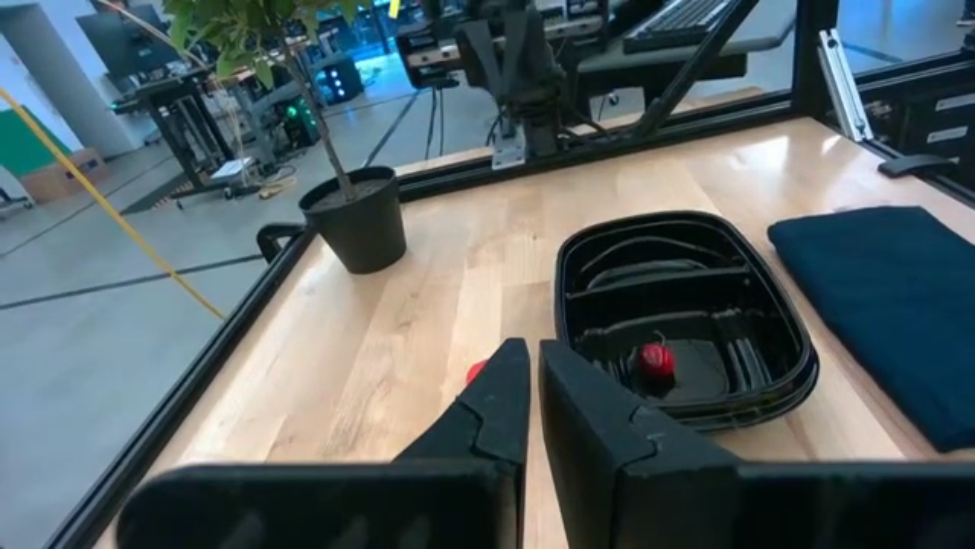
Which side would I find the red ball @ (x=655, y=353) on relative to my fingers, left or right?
To grasp the red ball @ (x=655, y=353), the jaws have to slide right.

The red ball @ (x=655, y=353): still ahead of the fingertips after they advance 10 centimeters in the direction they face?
Yes

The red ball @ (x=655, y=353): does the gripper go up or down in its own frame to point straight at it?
In the gripper's own frame, pointing straight at the red ball @ (x=655, y=353) requires the gripper to move down.

